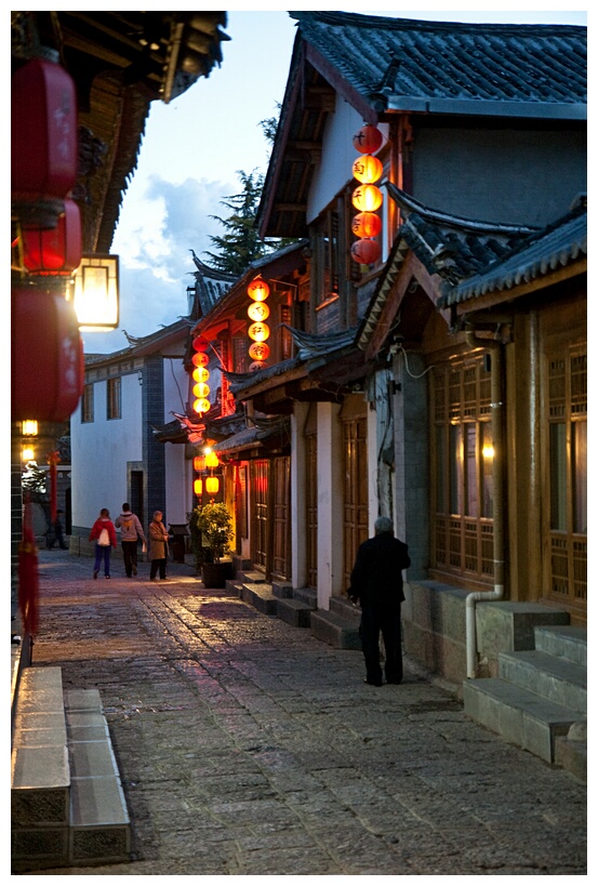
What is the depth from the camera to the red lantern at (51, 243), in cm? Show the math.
Edges: (68, 199), (68, 276)
Physical span across the view: about 37.1 cm
Span in pixels = 276 - 199 = 77 px
Focal length: about 1240 px
Depth = focal length * physical span / span in pixels = 1240 * 37.1 / 77 = 597.5 cm
